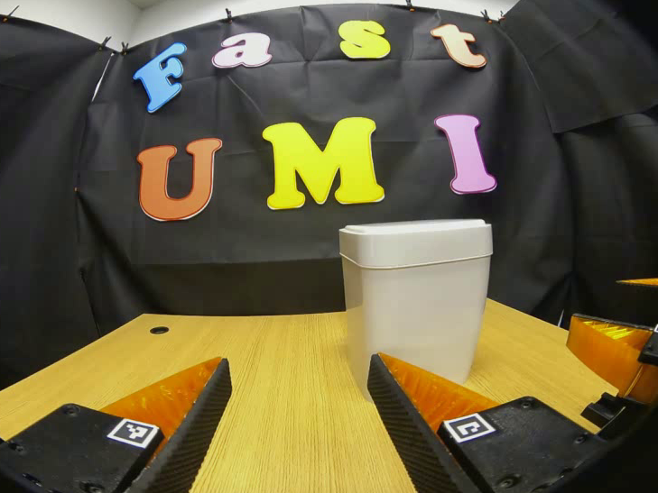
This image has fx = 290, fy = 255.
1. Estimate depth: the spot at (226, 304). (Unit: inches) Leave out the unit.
30.6
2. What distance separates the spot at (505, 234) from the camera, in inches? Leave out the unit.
31.1
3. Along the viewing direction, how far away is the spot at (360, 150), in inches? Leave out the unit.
33.0
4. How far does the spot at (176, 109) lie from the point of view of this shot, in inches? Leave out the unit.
30.4
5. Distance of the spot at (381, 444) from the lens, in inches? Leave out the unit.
10.3
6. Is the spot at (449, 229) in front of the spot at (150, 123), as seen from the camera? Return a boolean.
True
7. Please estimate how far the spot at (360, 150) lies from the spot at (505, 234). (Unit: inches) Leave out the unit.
21.6
